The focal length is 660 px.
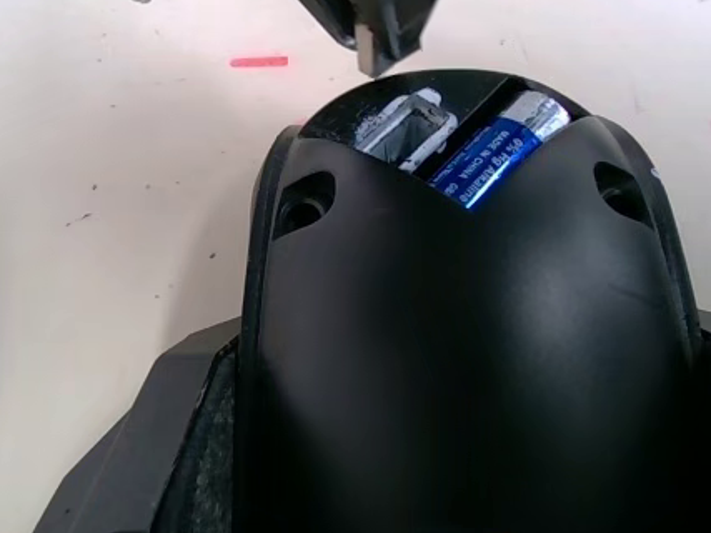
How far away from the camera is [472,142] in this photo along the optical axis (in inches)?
3.57

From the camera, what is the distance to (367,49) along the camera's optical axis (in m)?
0.101

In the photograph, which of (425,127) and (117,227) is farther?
(117,227)

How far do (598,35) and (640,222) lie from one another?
6.4 cm

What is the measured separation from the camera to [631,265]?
8.2 centimetres

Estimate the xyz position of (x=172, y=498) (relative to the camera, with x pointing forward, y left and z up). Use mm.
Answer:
(60, 17, -21)

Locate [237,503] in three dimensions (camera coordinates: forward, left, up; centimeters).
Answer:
(7.4, 1.3, -2.7)

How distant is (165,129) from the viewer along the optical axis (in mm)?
125

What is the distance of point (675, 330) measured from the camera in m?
0.079

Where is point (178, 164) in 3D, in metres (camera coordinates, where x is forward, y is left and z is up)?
(0.121, 0.032, 0.019)

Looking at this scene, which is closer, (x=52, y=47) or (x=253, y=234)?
(x=253, y=234)

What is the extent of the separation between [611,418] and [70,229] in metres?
0.093

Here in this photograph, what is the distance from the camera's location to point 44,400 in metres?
0.102

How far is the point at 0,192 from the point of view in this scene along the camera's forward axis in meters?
0.120

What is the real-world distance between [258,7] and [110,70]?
0.109 feet

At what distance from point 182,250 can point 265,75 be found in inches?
1.61

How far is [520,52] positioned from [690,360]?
0.254 feet

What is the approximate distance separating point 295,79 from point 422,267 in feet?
0.212

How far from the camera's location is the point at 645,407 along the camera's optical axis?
0.073 m

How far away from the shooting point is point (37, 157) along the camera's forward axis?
4.86 inches

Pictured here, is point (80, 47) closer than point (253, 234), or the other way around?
point (253, 234)
